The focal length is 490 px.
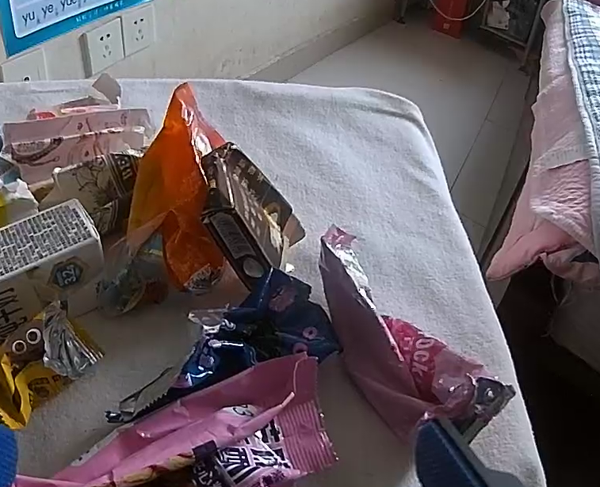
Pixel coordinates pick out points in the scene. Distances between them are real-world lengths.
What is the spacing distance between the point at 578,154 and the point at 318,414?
16.08 inches

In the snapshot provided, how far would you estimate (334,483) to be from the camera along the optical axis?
211 millimetres

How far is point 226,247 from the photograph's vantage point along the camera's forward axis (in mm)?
253

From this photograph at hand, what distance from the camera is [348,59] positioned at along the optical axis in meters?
1.682

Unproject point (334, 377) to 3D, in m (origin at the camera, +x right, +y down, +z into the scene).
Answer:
(0.020, 0.071, 0.253)

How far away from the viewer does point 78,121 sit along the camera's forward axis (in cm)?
31.2

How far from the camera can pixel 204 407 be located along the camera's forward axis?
0.201 m

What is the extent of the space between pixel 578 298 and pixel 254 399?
0.347m

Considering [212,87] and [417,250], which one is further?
[212,87]

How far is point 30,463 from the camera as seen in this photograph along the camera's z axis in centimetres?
18.8

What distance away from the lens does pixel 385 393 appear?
229 mm

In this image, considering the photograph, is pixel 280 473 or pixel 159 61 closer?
pixel 280 473

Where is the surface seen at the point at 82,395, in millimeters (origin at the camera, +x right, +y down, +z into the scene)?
(-109, 77, 219)

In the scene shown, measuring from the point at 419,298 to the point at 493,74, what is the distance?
6.327 ft

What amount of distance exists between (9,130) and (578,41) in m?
1.141

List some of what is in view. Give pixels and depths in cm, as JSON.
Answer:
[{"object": "orange wrapper", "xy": [176, 183], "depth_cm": 26.2}, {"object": "dark blue wrapper", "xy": [267, 333], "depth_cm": 24.1}]

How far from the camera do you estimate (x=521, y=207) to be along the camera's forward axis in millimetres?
500

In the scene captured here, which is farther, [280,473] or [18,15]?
[18,15]
